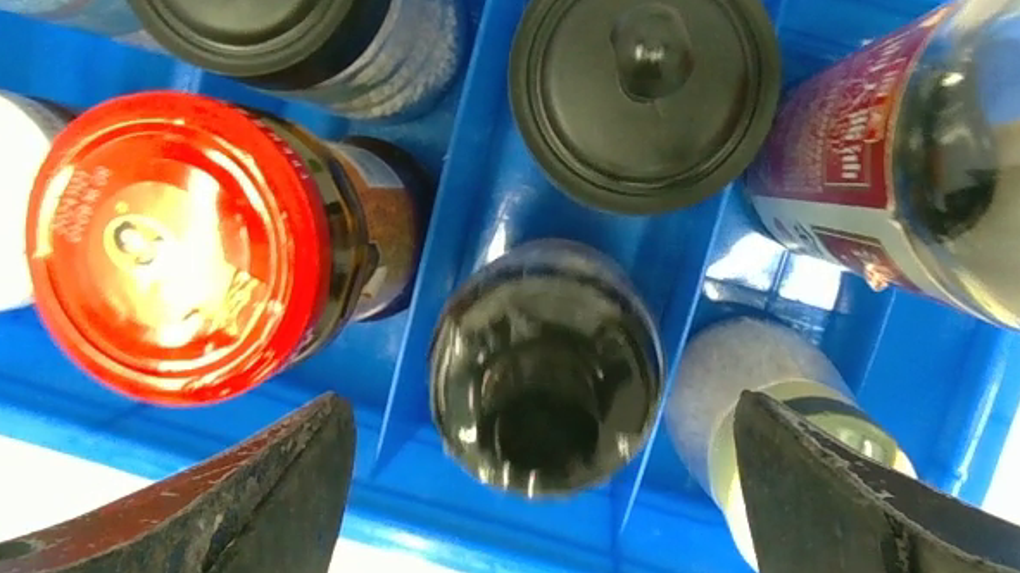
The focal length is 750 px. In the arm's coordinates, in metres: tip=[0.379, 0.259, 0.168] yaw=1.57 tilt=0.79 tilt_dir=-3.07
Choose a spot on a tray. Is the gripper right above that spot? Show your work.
Tray: at (622, 549)
Where the gripper would land: (548, 400)
Gap right in the picture ≈ 0.018 m
Gap up in the picture ≈ -0.066 m
Picture right, in the arm's axes = (cos(yaw), sin(yaw)) = (cos(1.57), sin(1.57)) = (0.001, 1.000)
Picture up, in the arm's axes = (-sin(yaw), cos(yaw)) = (-1.000, 0.001)
Move = gap right × picture right + gap up × picture up = 0.018 × (0.001, 1.000) + (-0.066) × (-1.000, 0.001) = (0.066, 0.018) m
New position = tip + move = (0.379, 0.259) + (0.066, 0.018) = (0.445, 0.277) m
Length of the move = √(0.066² + 0.018²) = 0.068 m
Lined up (within 0.02 m)? 0.068 ≥ 0.02, so no
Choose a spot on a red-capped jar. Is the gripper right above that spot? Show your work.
Red-capped jar: at (226, 230)
Where the gripper would land: (548, 400)
Gap right in the picture ≈ -0.065 m
Gap up in the picture ≈ 0.035 m
Picture right, in the arm's axes = (cos(yaw), sin(yaw)) = (cos(1.57), sin(1.57)) = (0.001, 1.000)
Picture up, in the arm's axes = (-sin(yaw), cos(yaw)) = (-1.000, 0.001)
Move = gap right × picture right + gap up × picture up = -0.065 × (0.001, 1.000) + 0.035 × (-1.000, 0.001) = (-0.035, -0.065) m
New position = tip + move = (0.379, 0.259) + (-0.035, -0.065) = (0.344, 0.194) m
Length of the move = √((-0.035)² + (-0.065)²) = 0.074 m
Lined up (within 0.02 m)? 0.074 ≥ 0.02, so no
